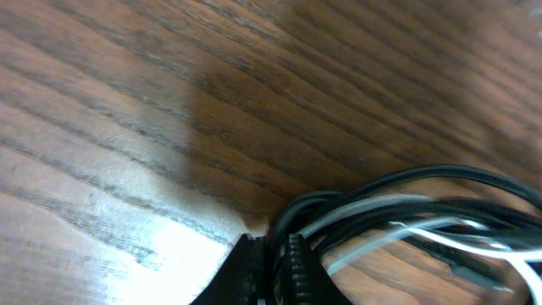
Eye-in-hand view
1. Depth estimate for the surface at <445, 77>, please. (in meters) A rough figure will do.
0.10 m
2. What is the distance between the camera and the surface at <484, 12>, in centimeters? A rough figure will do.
10 cm
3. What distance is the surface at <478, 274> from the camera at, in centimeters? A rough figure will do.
12 cm
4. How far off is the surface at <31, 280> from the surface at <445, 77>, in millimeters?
168 mm
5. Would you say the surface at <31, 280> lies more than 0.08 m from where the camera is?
yep
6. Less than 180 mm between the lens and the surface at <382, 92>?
yep
